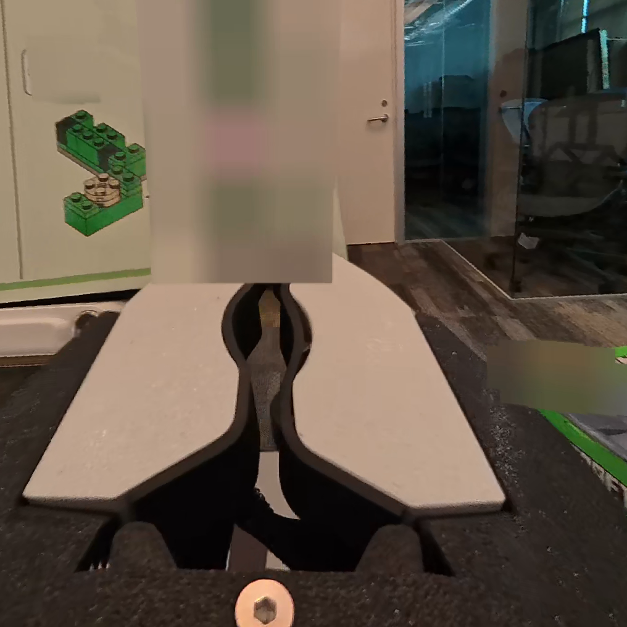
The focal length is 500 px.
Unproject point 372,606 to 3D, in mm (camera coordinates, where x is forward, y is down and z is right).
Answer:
(54, 29, 5)

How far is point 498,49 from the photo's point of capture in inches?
129.35

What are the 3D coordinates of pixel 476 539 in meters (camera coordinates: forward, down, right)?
(0.065, 0.026, 0.019)

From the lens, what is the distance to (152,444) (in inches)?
2.77

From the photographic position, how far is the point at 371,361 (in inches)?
3.43

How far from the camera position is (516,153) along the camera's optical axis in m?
3.35

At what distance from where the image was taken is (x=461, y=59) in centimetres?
345.3

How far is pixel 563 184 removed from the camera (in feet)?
8.65

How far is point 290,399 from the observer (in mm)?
79

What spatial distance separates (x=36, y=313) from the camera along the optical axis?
0.482 feet

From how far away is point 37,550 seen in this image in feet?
0.19
